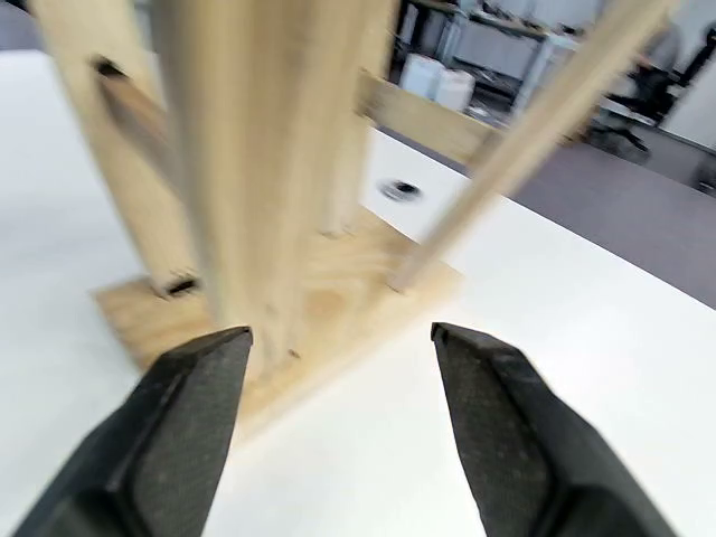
Input: For this image, is the camera closer to the spot at (416, 319) or not, when compared with the spot at (163, 295)?
Output: no
Input: Is the spot at (450, 116) farther from the camera than the spot at (359, 275), or is it the other way around?
Output: the spot at (359, 275)
Input: how far away is the spot at (509, 399) from the camera in this shot
Measure in mm. Roughly is fine.
Output: 62 mm
Input: Distance of the spot at (416, 319) relative to the spot at (359, 275)? Measure in mm. Roughly is fine.
Output: 54 mm
Input: What depth would a depth sensor at the camera report for the spot at (425, 251)? Measure in mm. Roughly is fine.
Output: 219 mm
Input: what is distance of the spot at (347, 299) to the camera
Measure in mm. Roughly is fine.
Output: 232 mm
Input: Distance from the spot at (450, 116) to the spot at (509, 399)? Measure in mm. Roughly is fine.
Output: 164 mm
